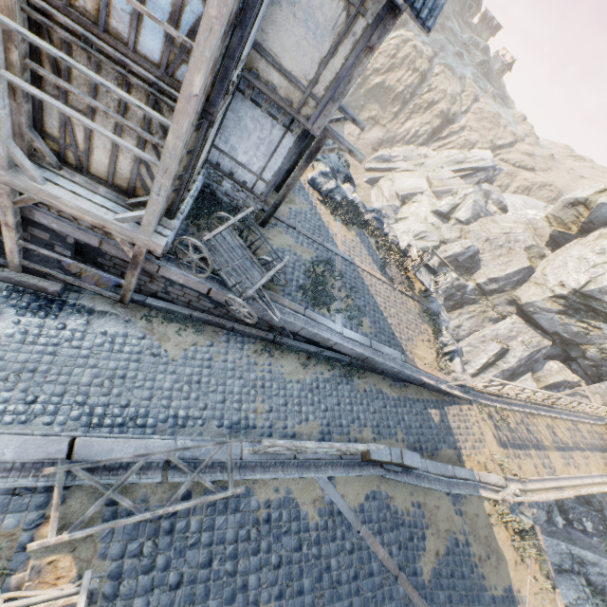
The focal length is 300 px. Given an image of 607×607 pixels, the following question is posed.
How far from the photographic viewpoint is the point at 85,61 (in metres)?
5.29

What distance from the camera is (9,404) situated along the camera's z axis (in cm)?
711

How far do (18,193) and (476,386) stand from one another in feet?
54.5

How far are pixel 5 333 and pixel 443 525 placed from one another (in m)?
13.3

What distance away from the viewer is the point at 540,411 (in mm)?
16766

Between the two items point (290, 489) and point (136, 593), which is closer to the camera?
point (136, 593)

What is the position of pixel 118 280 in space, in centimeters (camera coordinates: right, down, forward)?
(-516, -65, 845)

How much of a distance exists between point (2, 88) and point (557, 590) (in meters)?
19.9

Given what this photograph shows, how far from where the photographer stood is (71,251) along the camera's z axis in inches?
316

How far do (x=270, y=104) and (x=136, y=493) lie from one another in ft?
31.1

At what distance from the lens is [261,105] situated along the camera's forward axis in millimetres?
8227

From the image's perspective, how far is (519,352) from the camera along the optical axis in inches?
1064

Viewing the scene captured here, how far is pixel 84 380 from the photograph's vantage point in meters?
7.97

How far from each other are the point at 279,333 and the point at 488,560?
9.70 m

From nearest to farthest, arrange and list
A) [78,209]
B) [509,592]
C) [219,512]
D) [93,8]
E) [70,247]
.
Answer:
[93,8] < [219,512] < [78,209] < [70,247] < [509,592]

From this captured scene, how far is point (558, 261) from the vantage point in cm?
2838

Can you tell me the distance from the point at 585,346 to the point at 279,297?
29.1 m

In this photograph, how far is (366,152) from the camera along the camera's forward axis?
1694 inches

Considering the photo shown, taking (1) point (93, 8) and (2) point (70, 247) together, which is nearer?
(1) point (93, 8)

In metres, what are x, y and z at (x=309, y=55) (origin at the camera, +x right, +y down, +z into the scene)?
(0.14, -5.59, 6.84)

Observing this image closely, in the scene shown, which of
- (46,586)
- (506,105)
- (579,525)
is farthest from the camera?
(506,105)

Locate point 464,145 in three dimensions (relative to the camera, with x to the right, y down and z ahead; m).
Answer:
(25.64, -25.19, 48.41)
